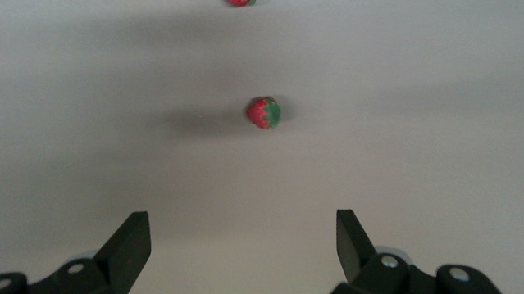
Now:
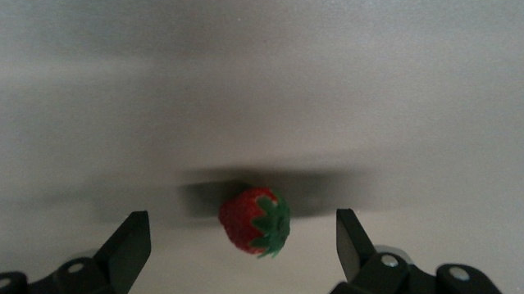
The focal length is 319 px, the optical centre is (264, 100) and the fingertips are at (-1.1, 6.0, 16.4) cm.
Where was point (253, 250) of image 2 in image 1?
[263, 122]
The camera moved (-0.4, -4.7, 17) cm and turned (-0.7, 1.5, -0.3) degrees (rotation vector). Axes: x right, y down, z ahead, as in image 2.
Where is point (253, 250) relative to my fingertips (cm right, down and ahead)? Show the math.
Same point in image 1: (263, 122)
Lens distortion: small
Corrected for the turn = (263, 122) rotated by (0.7, -1.5, 0.3) degrees = (255, 118)
Disparity in y = 118 - 250 = -132 px
Pixels from centre = 118 - 100 = 18 px
Depth = (focal length × move down - pixels from centre × move ahead) / disparity = (319 × (-4.7) - 18 × 17) / (-132) = (-1499.3 - 306) / (-132) = -1805.3 / (-132) = 13.7 cm
Right of the camera = (x - centre x) × depth / focal length = (253 - 264) × 13.7 / 319 = -0.5 cm
Down from the camera = (y - centre y) × depth / focal length = (250 - 100) × 13.7 / 319 = 6.4 cm
Offset = (right, down, depth) - fingertips = (-0.5, 6.4, 13.7) - (-1.1, 6.0, 16.4) = (0.6, 0.4, -2.7) cm
Between the fingers? maybe
